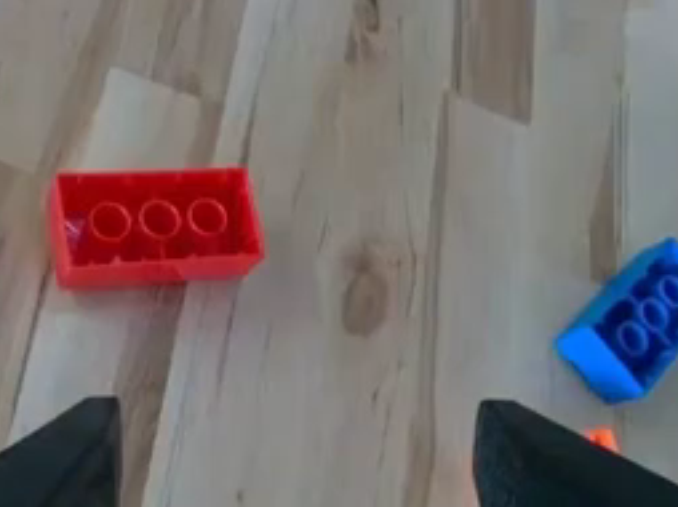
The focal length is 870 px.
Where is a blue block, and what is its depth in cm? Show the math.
Location: (628, 337)
Edges: (605, 286), (675, 356)
Size in the image = √((675 - 605)² + (356 - 286)²) = 99 px
Real size ≈ 3.7 cm
Distance = focal length · real size / size in the image = 870 · 3.7 / 99 = 32.5 cm
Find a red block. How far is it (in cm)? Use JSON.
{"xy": [148, 228], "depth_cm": 28.0}
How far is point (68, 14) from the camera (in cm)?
31.0
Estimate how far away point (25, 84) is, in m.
0.297
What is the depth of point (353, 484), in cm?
29.3
